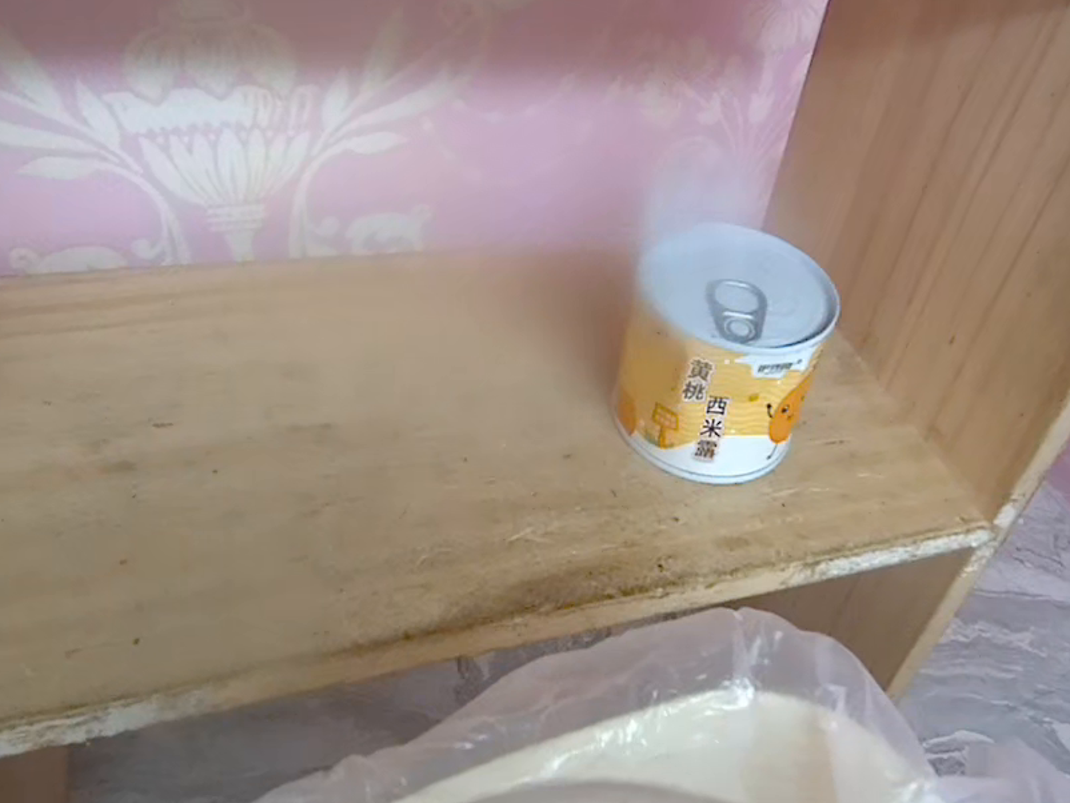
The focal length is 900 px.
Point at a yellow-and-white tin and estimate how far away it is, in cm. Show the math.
Position in the image: (726, 368)
Endpoints: (697, 481), (753, 229)
Size in the image = sqrt((753 - 697)^2 + (481 - 229)^2) = 258 px
Physical size: about 9.4 cm
Distance = focal length * physical size / size in the image = 900 * 9.4 / 258 = 32.8 cm
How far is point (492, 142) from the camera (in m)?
0.436
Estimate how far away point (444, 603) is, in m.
0.288
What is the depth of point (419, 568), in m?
0.295
